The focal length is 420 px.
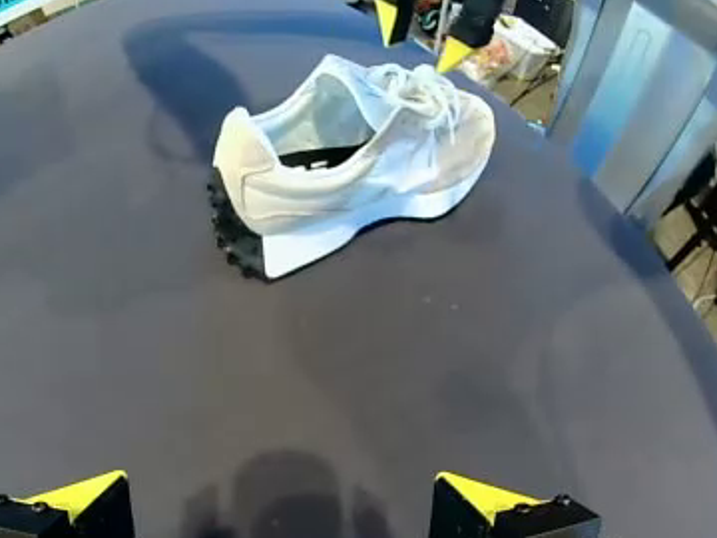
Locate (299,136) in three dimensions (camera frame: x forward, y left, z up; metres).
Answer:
(0.321, 0.043, 0.106)

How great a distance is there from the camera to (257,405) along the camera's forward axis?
0.860ft

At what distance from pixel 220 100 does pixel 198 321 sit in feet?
0.954

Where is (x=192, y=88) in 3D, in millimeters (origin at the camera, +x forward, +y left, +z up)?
(465, 196, 232)

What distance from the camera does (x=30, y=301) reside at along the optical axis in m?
0.280

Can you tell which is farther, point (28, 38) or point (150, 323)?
point (28, 38)

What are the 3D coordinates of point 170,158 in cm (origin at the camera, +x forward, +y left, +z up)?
(38.7, 18.5, 11.7)

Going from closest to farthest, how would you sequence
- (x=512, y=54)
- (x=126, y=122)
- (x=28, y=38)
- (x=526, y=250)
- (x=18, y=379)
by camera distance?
(x=18, y=379) → (x=526, y=250) → (x=126, y=122) → (x=28, y=38) → (x=512, y=54)

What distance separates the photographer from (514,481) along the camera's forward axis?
0.252 meters

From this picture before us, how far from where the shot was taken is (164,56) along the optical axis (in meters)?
0.518

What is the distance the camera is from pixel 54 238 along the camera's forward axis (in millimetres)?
320

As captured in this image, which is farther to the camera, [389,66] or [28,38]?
[28,38]

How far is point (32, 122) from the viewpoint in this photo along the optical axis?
42.3cm

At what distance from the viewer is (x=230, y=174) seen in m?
0.253

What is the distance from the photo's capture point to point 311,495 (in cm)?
23.3

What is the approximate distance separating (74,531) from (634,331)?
42.6cm

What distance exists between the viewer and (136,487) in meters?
0.217

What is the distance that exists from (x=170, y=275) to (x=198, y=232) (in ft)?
0.156

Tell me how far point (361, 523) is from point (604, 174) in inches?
29.59

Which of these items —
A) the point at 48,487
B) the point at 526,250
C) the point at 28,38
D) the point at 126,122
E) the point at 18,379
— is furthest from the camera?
the point at 28,38

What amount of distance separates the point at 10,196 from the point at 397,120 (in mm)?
410

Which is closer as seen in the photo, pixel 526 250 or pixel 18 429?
pixel 18 429

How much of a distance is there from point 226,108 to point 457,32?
0.294 meters
